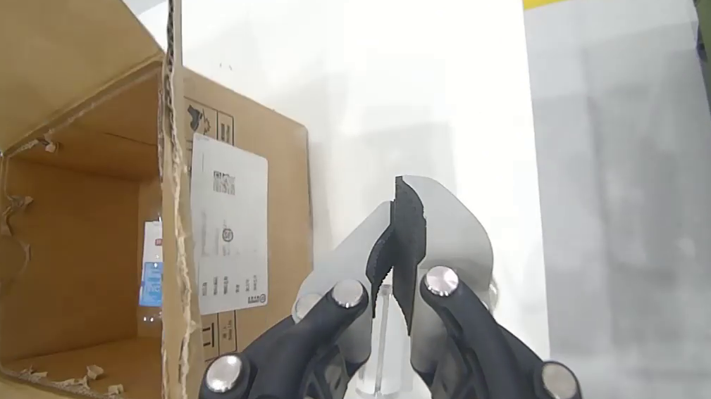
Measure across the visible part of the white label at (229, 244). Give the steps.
Real span: about 12.8 cm
Endpoints: (229, 144), (230, 309)
Span in pixels = sqrt((230 - 229)^2 + (309 - 144)^2) = 165 px
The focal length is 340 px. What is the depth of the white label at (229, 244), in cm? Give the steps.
Distance from the camera = focal length * real span / span in pixels = 340 * 12.8 / 165 = 26.4 cm
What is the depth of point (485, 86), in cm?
29.8
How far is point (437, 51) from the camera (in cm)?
31.9
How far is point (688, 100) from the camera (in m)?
0.74
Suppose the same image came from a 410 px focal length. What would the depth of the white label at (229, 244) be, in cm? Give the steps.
Distance from the camera = focal length * real span / span in pixels = 410 * 12.8 / 165 = 31.8 cm
